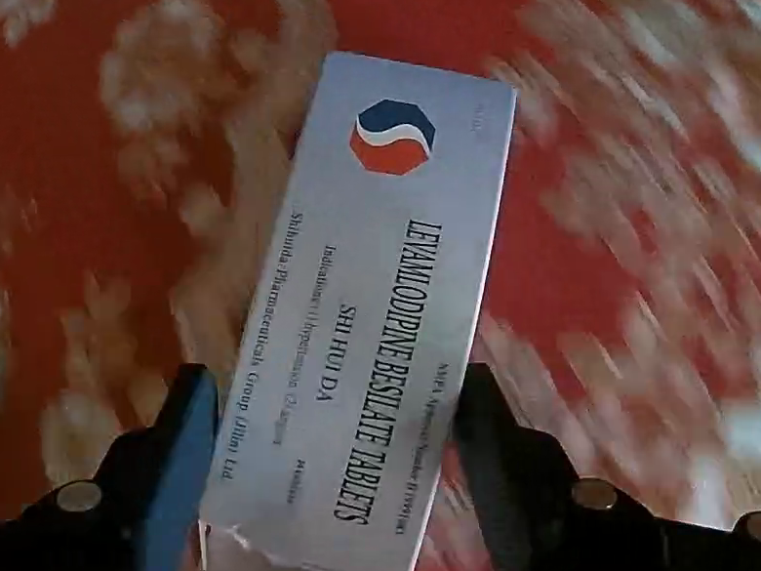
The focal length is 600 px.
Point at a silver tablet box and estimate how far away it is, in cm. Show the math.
Pixel: (378, 317)
Edge pixels: (246, 326), (462, 380)
Size in pixels = √((462 − 246)² + (380 − 326)²) = 223 px
Real size ≈ 4.2 cm
Depth = focal length × real size ÷ size in pixels = 600 × 4.2 ÷ 223 = 11.3 cm
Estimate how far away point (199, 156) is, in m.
0.16
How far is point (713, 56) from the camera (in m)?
0.14
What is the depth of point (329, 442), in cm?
10.3
